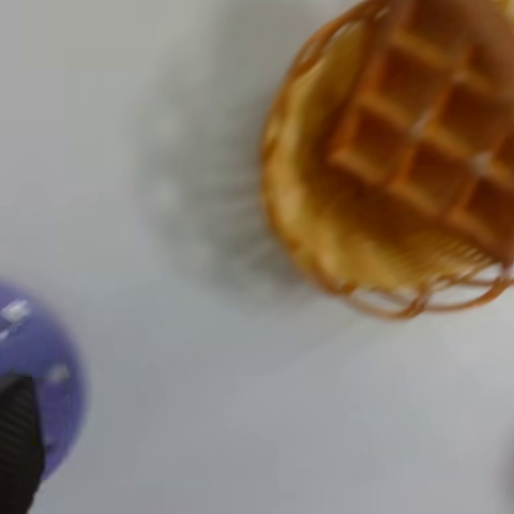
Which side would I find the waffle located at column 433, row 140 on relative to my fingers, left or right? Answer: Right
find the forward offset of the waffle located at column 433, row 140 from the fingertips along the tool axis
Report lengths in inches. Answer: 3.8 in
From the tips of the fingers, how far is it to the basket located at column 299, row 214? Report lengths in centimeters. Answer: 11.5 cm
